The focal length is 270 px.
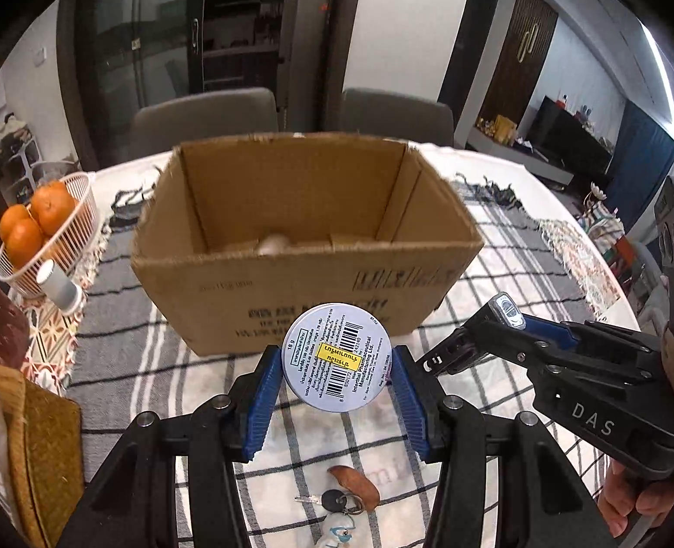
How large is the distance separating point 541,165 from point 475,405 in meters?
3.283

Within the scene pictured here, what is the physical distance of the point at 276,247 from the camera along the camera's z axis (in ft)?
0.929

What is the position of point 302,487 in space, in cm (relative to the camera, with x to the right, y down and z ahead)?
(-3.0, 18.3, 17.4)

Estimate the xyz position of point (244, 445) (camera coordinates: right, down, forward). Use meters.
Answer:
(-0.027, 0.050, 0.063)

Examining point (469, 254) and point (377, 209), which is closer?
point (469, 254)

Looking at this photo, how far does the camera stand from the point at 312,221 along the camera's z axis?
311mm

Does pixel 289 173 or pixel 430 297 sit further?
pixel 289 173

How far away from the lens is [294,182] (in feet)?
0.858

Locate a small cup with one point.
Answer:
(59,285)

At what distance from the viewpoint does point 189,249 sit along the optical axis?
231mm

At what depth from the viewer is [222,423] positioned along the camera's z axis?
0.223 feet

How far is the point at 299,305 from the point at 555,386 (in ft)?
0.514

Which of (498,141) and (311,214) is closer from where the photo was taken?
(311,214)

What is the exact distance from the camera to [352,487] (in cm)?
17.0

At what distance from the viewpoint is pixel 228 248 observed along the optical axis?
30.7 centimetres

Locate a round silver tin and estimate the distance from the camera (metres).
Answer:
[337,357], 0.110 metres

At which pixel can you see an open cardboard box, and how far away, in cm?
(270, 289), 15.8 cm

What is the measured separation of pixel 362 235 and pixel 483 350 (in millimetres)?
237

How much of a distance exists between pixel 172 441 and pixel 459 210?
0.225 meters

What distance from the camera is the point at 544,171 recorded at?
7.511 feet
